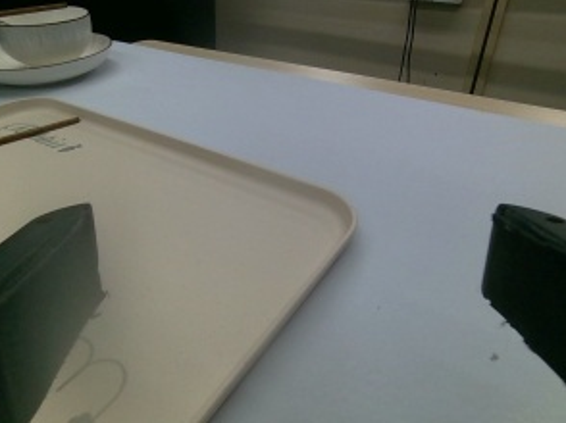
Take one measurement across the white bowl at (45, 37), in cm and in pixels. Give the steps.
Real span ~ 10.3 cm
Edge pixels: (0, 44), (91, 30)
Span in the image = sqrt((91 - 0)**2 + (44 - 30)**2) = 92 px
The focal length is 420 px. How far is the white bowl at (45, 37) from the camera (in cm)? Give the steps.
Depth = focal length * real span / span in the image = 420 * 10.3 / 92 = 47.0 cm
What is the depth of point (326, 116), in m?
0.404
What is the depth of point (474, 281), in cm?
22.1
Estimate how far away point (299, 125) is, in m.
0.386
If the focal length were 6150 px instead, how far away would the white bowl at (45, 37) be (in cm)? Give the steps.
Depth = focal length * real span / span in the image = 6150 * 10.3 / 92 = 688.5 cm
